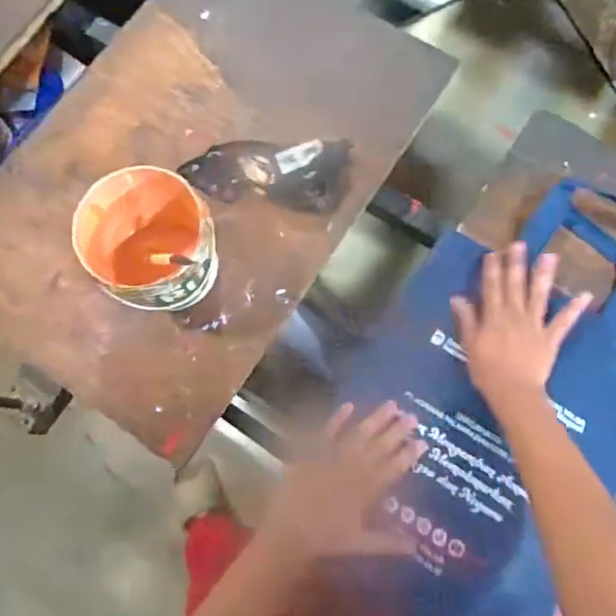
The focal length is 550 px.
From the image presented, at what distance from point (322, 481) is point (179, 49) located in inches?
22.51

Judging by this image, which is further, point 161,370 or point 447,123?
point 447,123

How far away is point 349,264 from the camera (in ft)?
3.726

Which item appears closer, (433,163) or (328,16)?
(328,16)

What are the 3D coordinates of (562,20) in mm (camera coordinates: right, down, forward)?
(633, -714, 1361)

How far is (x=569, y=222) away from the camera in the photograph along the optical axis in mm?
638

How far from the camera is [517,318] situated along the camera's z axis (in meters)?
0.593

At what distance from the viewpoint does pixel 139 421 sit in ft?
1.981

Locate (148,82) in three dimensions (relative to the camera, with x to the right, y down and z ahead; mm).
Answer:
(-206, -291, 708)

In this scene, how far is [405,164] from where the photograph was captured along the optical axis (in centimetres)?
113.1

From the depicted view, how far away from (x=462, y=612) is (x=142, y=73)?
0.729m

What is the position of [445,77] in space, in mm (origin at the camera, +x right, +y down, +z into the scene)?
(177, -297, 706)

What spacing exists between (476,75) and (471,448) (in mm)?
1022

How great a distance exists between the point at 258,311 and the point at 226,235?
0.097 m

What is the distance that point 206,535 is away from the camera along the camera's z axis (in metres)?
1.414

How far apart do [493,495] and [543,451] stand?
10.6 cm

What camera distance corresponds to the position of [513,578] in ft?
1.786

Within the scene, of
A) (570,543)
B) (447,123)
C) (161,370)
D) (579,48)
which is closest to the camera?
(570,543)

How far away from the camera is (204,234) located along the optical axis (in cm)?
53.6

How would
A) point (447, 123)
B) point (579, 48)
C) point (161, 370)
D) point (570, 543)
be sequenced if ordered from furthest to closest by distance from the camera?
point (579, 48) → point (447, 123) → point (161, 370) → point (570, 543)

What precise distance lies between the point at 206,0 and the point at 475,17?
2.835 feet

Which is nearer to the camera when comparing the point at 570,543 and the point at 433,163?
the point at 570,543

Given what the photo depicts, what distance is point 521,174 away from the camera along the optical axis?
2.168 ft
